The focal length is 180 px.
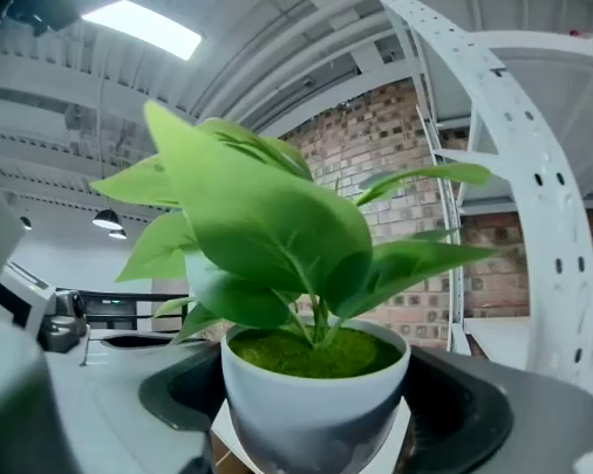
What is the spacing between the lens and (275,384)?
0.048 meters

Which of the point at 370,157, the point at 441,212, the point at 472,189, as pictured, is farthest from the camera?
the point at 370,157

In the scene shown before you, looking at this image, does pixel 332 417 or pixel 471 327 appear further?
pixel 471 327

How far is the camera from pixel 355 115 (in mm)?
965

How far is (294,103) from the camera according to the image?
1.466 meters

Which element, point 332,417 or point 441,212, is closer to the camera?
point 332,417

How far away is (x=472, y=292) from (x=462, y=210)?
0.987 feet

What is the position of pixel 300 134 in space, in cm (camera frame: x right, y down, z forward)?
(1.7, -78.3, 126.8)

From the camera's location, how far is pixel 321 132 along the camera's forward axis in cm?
111.9

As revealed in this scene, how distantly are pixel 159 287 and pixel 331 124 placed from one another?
2707 mm

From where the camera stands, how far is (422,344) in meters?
0.495

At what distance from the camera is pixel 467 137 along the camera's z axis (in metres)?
0.528

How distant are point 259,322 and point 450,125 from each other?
0.993m

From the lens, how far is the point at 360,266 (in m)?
0.069

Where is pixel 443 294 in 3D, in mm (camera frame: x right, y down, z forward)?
(539, 201, 498)

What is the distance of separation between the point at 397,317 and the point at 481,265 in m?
0.381

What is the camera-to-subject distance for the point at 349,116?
991 millimetres

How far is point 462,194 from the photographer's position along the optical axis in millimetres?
419

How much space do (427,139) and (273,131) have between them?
52.20 inches

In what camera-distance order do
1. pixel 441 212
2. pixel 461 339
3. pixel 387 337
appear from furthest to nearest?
pixel 441 212 > pixel 461 339 > pixel 387 337

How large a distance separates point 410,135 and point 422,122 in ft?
0.280

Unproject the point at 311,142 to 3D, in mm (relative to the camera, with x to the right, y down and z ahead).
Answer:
(89, -659, 1166)
